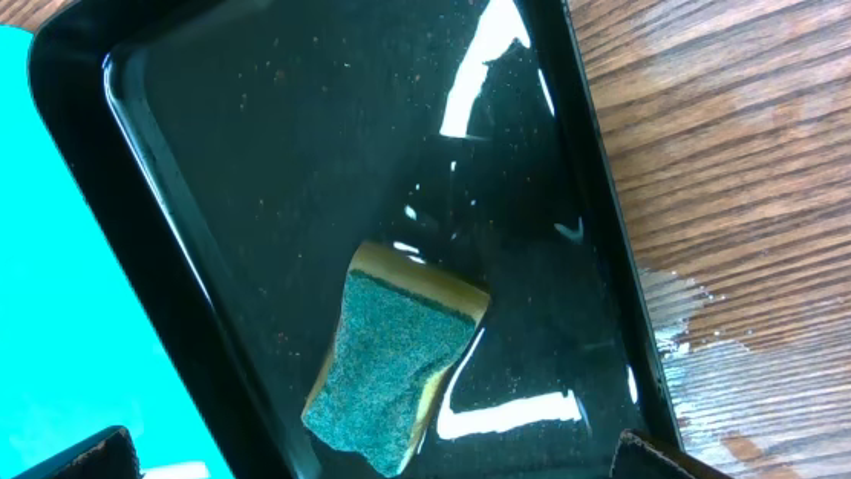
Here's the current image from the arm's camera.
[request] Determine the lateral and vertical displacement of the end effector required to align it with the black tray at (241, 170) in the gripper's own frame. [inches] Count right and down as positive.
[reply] (-2.3, -0.9)
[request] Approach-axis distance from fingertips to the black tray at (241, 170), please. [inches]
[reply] 5.7
